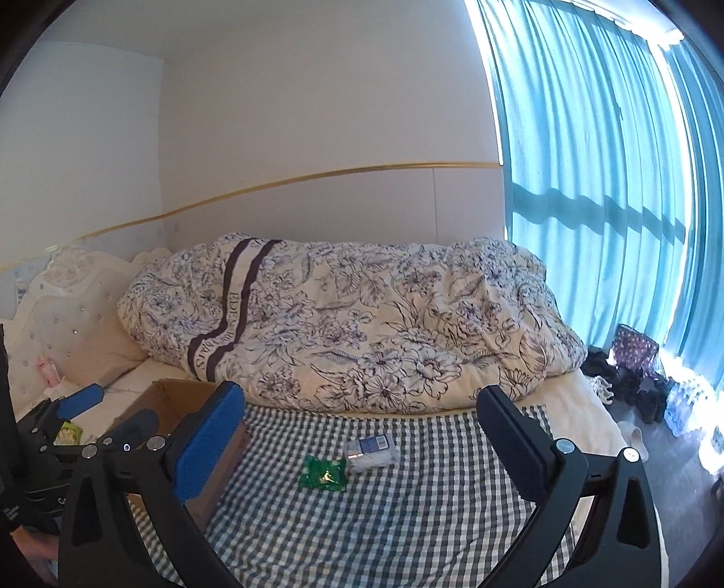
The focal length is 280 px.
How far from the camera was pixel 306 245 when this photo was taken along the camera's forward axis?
100.7 centimetres

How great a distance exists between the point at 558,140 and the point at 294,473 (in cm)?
167.2

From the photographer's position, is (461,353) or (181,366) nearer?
(461,353)

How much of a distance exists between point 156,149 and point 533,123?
7.639 feet

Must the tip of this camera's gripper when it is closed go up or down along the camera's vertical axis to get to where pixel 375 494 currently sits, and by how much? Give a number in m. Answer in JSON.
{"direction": "down", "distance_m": 0.283}

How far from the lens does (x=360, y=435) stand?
52.9cm

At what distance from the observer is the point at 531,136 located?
994 mm

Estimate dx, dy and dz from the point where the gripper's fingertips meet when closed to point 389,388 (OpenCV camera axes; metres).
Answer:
(0.059, 0.142, 0.441)

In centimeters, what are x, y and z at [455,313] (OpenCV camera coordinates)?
(22.6, 2.3, 64.3)

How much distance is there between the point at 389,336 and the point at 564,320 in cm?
125.0

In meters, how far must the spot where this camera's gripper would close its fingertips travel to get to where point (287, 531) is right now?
0.40

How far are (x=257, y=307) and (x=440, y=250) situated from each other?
63.1 cm

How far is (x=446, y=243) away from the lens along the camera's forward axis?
1.23 metres

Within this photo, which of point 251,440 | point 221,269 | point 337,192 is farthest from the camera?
point 337,192

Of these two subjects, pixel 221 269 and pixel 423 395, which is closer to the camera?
pixel 423 395

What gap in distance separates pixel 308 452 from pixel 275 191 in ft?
4.07

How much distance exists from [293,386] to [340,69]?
1414mm

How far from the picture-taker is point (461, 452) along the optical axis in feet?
1.44

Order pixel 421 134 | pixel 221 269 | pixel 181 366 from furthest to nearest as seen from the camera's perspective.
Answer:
pixel 421 134 > pixel 221 269 > pixel 181 366

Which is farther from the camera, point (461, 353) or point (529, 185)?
point (529, 185)

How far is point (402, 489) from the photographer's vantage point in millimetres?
397

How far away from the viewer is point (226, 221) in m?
1.42

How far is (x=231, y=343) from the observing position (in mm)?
810

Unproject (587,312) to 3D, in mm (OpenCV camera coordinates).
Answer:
(1321, 53, 1237)

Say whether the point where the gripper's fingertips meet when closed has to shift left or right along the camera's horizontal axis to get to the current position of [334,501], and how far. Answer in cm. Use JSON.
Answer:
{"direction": "left", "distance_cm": 4.8}

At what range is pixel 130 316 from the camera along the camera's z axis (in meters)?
0.82

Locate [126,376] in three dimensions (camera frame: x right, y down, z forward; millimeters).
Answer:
(-903, 280, 758)
